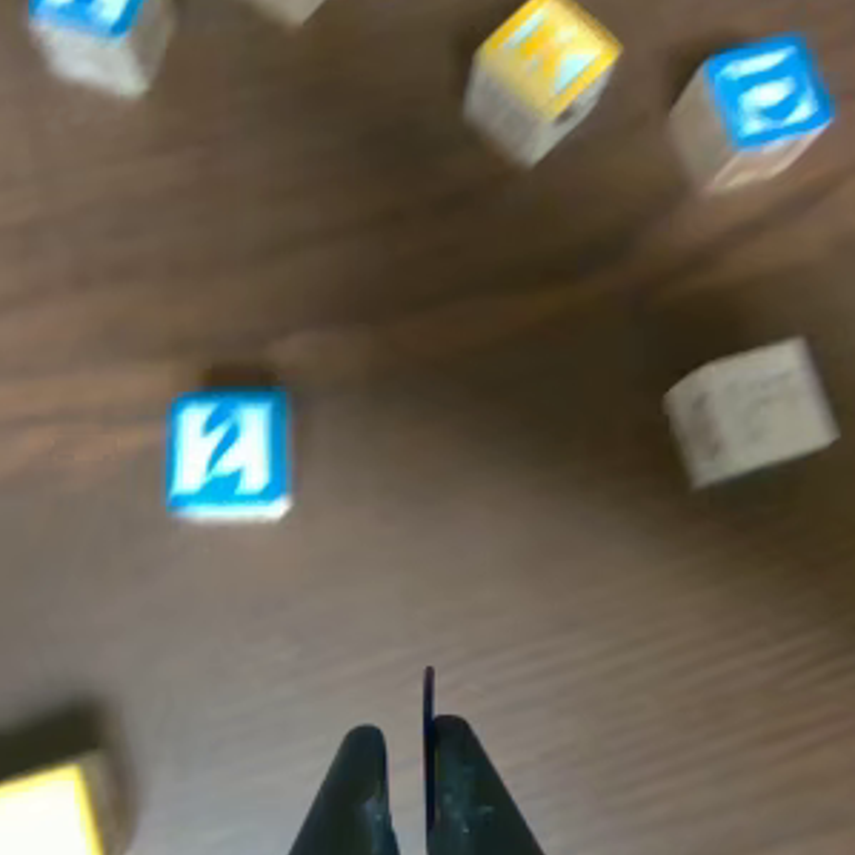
<question>If I drag the blue-edged cube located at <233, 424> straight toward the yellow-faced cube located at <550, 52>, which way does it move in the image, right or left?</question>
<answer>right</answer>
<question>Starting at the yellow-faced cube located at <550, 52> and applying the offset to the blue-edged cube located at <233, 424> twice, on which side of the blue-edged cube located at <233, 424> do you land, left or right?</question>
<answer>left</answer>
